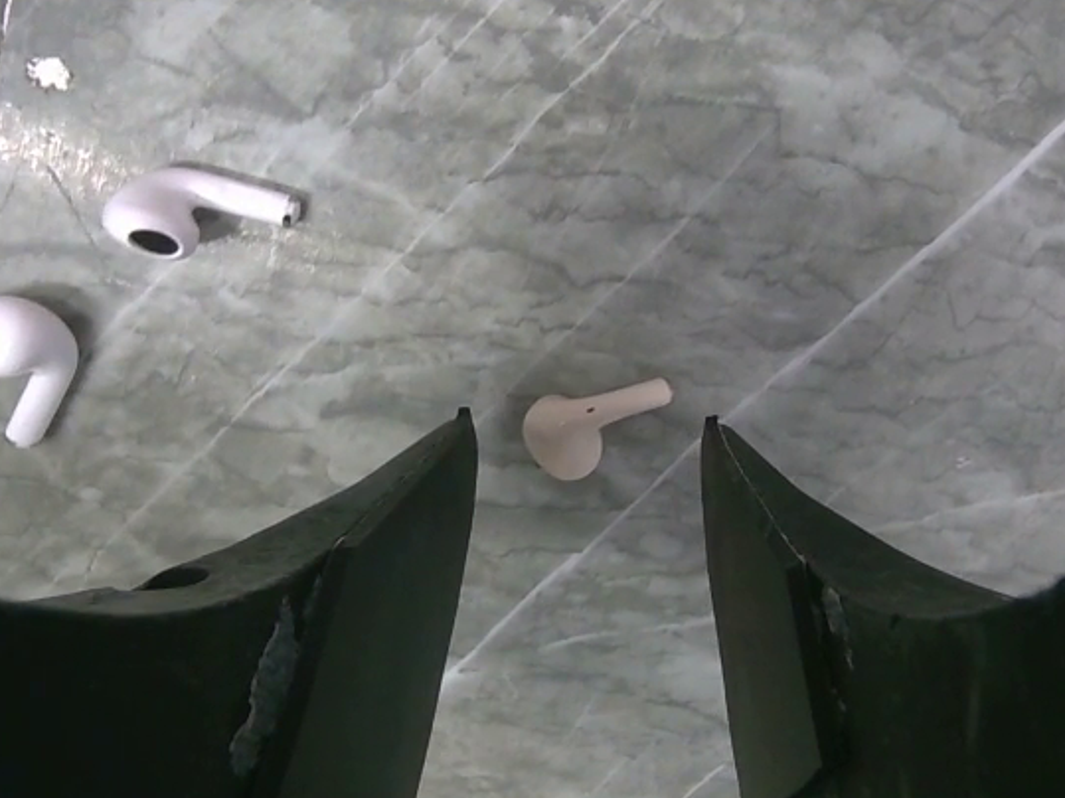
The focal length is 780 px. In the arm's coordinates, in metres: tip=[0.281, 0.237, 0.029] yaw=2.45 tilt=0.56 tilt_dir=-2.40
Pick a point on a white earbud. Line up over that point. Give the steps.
White earbud: at (149, 216)
Going straight down, the gripper lands at: (583, 425)
Error right in the image ≈ -0.073 m
Error up in the image ≈ 0.045 m
Image right, in the arm's axes = (cos(yaw), sin(yaw)) = (cos(2.45), sin(2.45)) = (-0.770, 0.638)
Image up, in the arm's axes = (-sin(yaw), cos(yaw)) = (-0.638, -0.770)
Move = error right × image right + error up × image up = -0.073 × (-0.770, 0.638) + 0.045 × (-0.638, -0.770) = (0.027, -0.081) m
Target = tip + move = (0.281, 0.237) + (0.027, -0.081) = (0.308, 0.156) m
Distance to move = √(0.027² + (-0.081)²) = 0.085 m
Lined up to begin with (within 0.02 m)? 0.085 ≥ 0.02, so no
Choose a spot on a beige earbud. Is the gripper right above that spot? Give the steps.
Beige earbud: at (562, 427)
Going straight down, the gripper lands at: (583, 425)
Error right in the image ≈ -0.004 m
Error up in the image ≈ 0.000 m
Image right, in the arm's axes = (cos(yaw), sin(yaw)) = (cos(2.45), sin(2.45)) = (-0.770, 0.638)
Image up, in the arm's axes = (-sin(yaw), cos(yaw)) = (-0.638, -0.770)
Move = error right × image right + error up × image up = -0.004 × (-0.770, 0.638) + 0.000 × (-0.638, -0.770) = (0.003, -0.003) m
Target = tip + move = (0.281, 0.237) + (0.003, -0.003) = (0.284, 0.234) m
Distance to move = √(0.003² + (-0.003)²) = 0.004 m
Lined up (within 0.02 m)? 0.004 < 0.02, so yes
